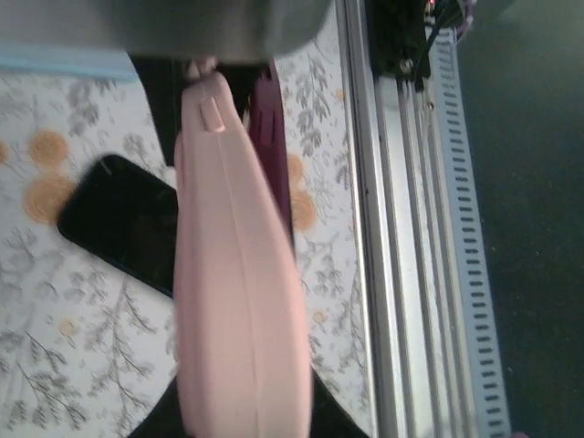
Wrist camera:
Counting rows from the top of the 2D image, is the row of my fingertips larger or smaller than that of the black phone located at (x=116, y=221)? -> Larger
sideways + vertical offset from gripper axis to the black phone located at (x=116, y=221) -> Left: 9.7cm; down: 5.7cm
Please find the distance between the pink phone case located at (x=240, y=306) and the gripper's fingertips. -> Approximately 4.0cm
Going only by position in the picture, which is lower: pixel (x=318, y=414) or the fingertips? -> Pixel (x=318, y=414)
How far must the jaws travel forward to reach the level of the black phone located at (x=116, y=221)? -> Approximately 19.7cm
